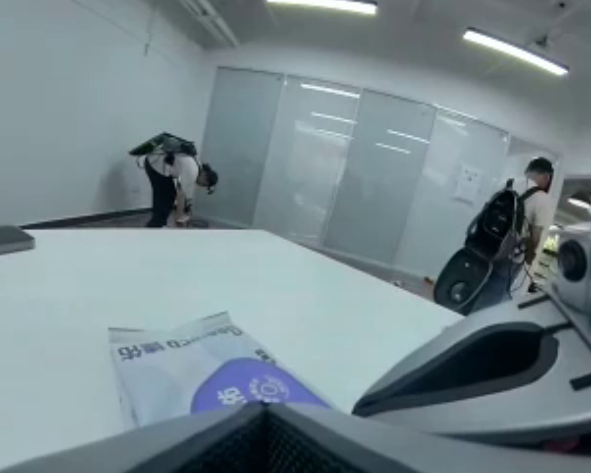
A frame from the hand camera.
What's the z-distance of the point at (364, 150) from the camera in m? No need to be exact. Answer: Approx. 4.1 metres
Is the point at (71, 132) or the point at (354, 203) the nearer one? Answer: The point at (71, 132)
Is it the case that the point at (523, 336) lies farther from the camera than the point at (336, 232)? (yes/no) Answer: No
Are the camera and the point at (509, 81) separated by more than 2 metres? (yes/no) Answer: Yes
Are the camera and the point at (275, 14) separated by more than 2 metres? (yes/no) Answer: Yes
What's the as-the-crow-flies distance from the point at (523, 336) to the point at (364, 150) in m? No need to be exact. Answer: Approx. 4.3 metres
